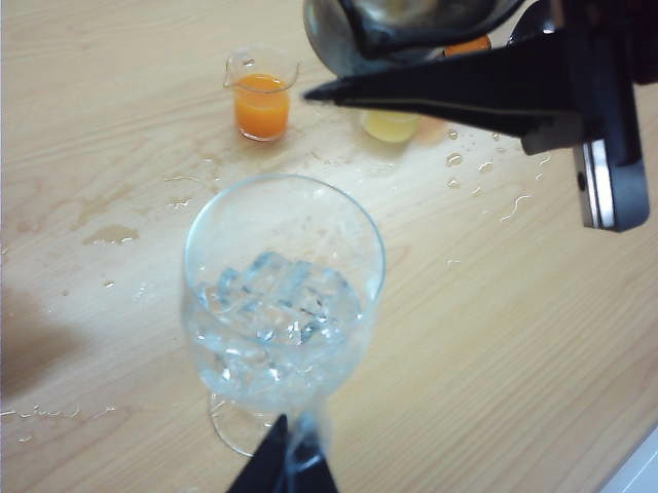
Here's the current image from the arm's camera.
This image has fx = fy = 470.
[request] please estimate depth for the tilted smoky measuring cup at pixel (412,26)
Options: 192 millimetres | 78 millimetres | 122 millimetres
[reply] 122 millimetres
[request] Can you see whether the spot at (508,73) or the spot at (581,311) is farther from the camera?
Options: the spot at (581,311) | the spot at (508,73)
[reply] the spot at (581,311)
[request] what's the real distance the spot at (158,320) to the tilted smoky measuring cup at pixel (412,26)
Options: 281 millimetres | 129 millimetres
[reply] 281 millimetres
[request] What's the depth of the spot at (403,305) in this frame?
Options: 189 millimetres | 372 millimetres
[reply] 372 millimetres
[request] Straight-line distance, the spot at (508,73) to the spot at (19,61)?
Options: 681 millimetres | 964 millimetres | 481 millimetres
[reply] 481 millimetres
